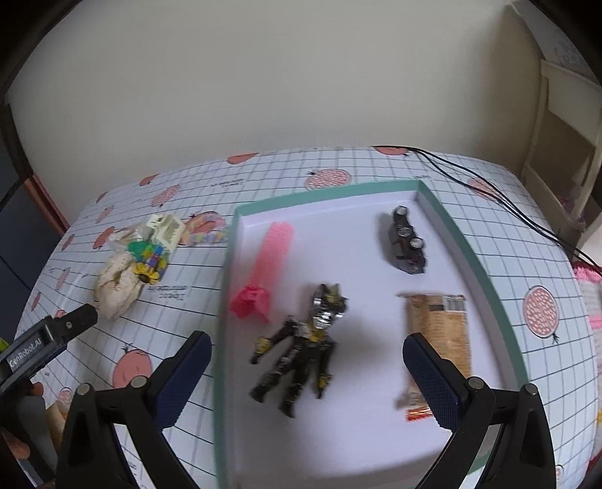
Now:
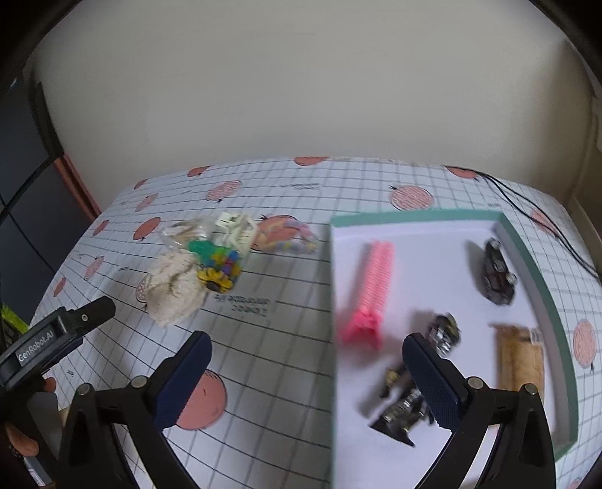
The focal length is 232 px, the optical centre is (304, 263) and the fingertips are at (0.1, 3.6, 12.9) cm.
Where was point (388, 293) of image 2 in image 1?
[281, 270]
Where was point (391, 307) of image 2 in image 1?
[284, 282]
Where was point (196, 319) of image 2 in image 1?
[134, 308]
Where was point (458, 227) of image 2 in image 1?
[373, 201]
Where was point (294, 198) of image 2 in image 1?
[219, 195]
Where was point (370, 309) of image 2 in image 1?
[255, 283]
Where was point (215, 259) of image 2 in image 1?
[144, 255]
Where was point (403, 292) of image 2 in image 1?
[300, 268]
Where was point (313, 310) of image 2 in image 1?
[218, 291]
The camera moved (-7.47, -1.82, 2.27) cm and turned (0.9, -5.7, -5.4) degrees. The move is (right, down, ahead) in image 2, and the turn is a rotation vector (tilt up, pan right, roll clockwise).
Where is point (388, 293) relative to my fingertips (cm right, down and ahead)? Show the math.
Match in image 1: (281, 270)
Lens distortion: small
With the camera's turn undone = (281, 270) rotated by (-0.9, 5.7, 5.4) degrees = (303, 273)
Parallax in x = 303 - 388 = -85 px
Pixels from centre = 303 - 304 = -1 px
Depth = (focal length × move right - pixels from centre × move ahead) / parallax = (232 × (-7.47) - (-1) × 2.27) / (-85) = (-1733.04 - (-2.27)) / (-85) = -1730.77 / (-85) = 20.4 cm
Right of the camera ≈ 7.8 cm
Down from the camera ≈ 2.8 cm
Offset = (right, down, depth) - fingertips = (7.8, 2.8, 20.4) - (0.1, 3.6, 12.9) = (7.7, -0.8, 7.5) cm
Is that point where the fingertips would close? no
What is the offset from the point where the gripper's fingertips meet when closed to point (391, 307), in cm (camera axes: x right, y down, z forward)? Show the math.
Match in image 1: (284, 282)
Lens distortion: small
With the camera's turn undone = (284, 282) rotated by (-0.9, 5.7, 5.4) degrees = (305, 285)
Parallax in x = 305 - 391 = -86 px
Pixels from centre = 305 - 304 = 1 px
Depth = (focal length × move right - pixels from centre × move ahead) / parallax = (232 × (-7.47) - 1 × 2.27) / (-86) = (-1733.04 - 2.27) / (-86) = -1735.31 / (-86) = 20.2 cm
Right of the camera ≈ 8.0 cm
Down from the camera ≈ 4.1 cm
Offset = (right, down, depth) - fingertips = (8.0, 4.1, 20.2) - (0.1, 3.6, 12.9) = (7.9, 0.5, 7.3) cm
Is that point where the fingertips would close? no
